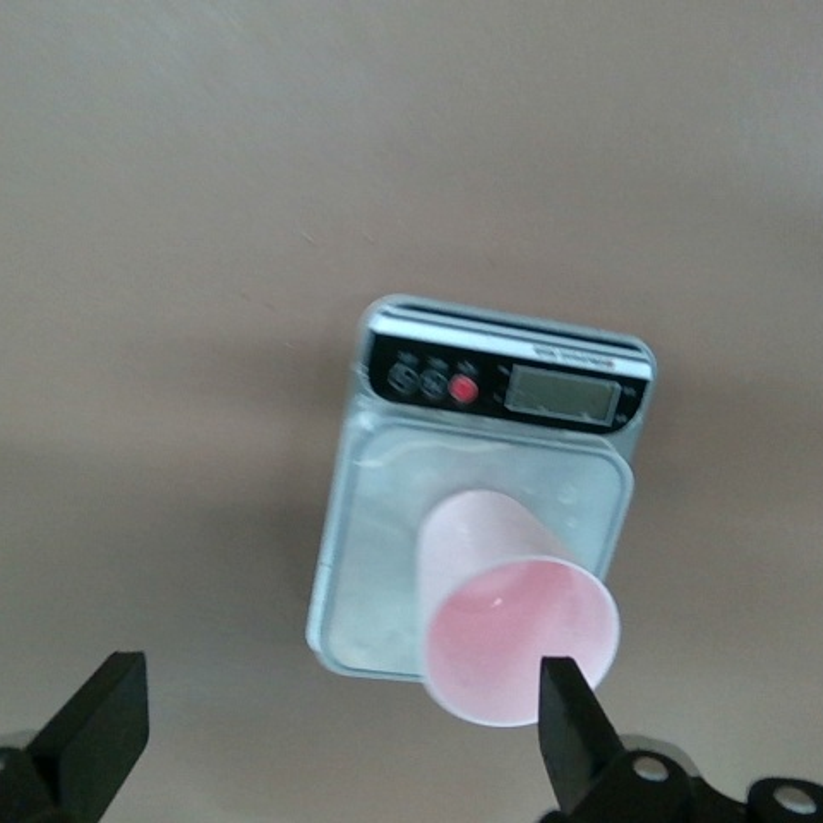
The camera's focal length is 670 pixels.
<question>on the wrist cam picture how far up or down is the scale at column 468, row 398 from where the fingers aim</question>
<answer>Just 58 mm up.</answer>
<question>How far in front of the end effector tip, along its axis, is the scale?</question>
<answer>163 mm in the pointing direction.</answer>
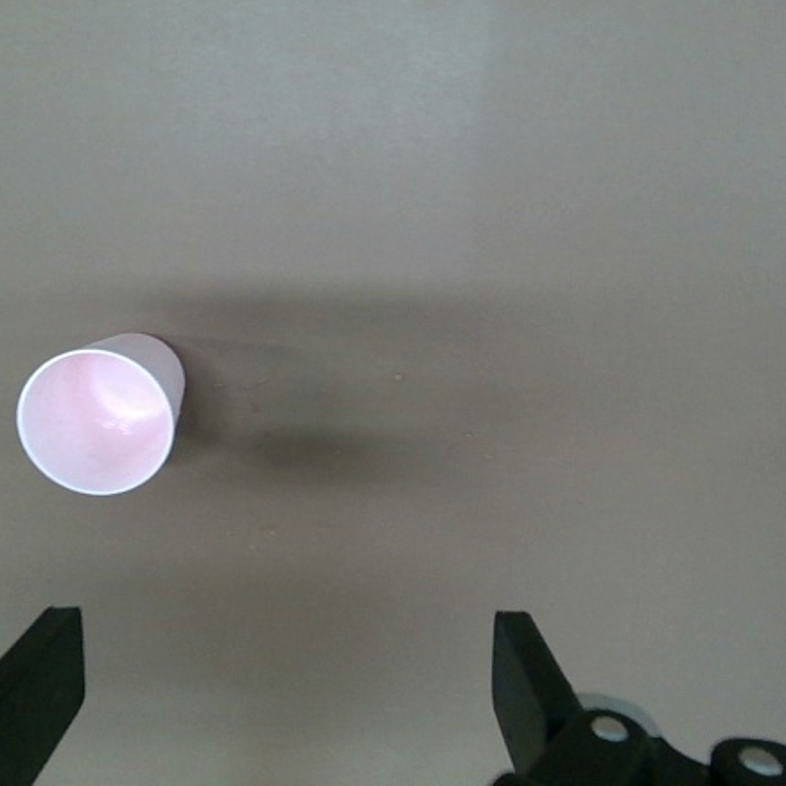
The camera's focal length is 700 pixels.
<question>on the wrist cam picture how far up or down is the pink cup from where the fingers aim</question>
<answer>Just 11 mm up.</answer>
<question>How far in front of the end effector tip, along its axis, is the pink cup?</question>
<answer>244 mm in the pointing direction.</answer>
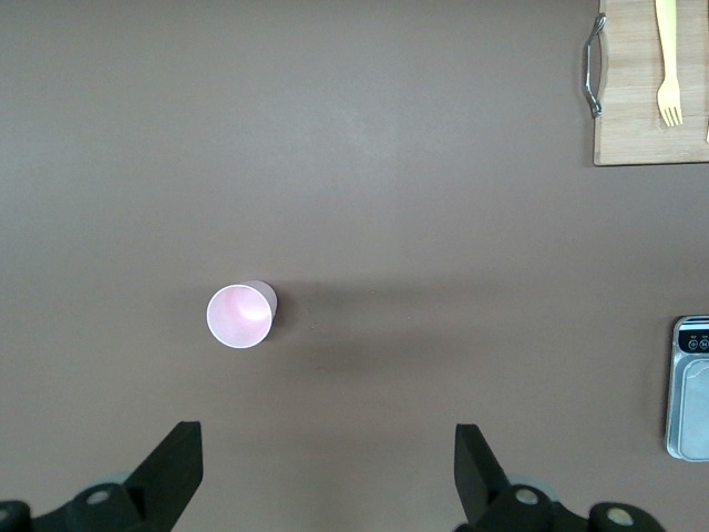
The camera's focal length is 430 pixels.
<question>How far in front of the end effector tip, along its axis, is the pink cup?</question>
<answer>413 mm in the pointing direction.</answer>
